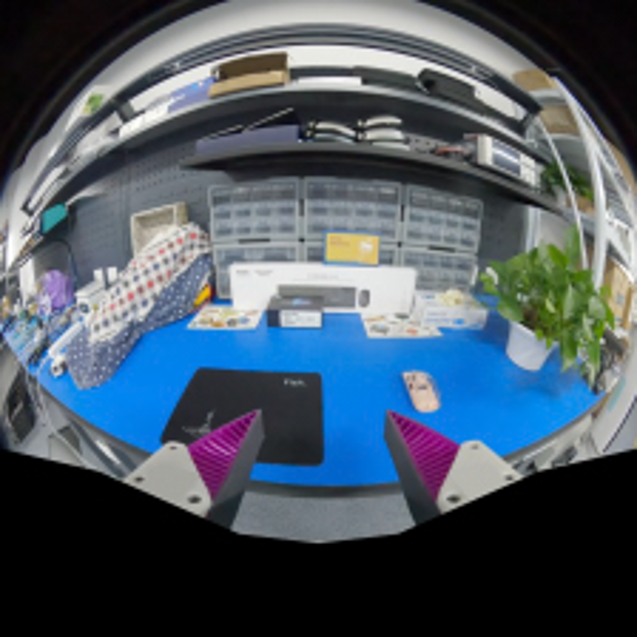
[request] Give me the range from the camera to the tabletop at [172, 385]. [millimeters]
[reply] 426
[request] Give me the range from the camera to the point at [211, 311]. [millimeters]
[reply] 735
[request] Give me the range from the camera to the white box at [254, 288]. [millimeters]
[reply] 707
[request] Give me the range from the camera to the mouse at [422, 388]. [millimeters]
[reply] 414
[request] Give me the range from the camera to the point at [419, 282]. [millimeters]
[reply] 755
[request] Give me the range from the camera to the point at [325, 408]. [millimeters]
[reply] 400
